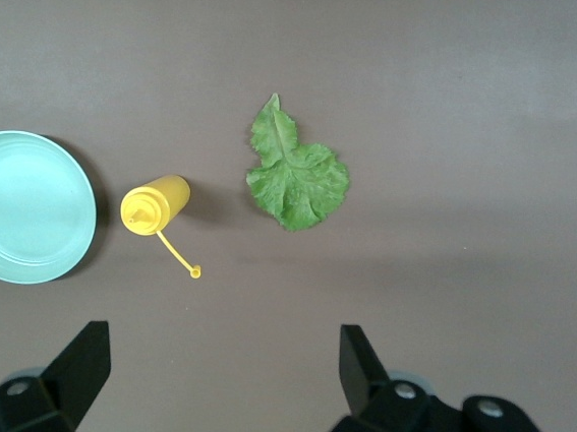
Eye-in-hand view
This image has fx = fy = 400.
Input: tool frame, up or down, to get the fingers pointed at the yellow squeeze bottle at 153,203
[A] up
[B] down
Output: A
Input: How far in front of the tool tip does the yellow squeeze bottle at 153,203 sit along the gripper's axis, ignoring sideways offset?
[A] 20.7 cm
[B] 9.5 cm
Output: A
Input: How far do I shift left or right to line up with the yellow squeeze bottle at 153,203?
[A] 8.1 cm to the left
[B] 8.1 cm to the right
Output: A
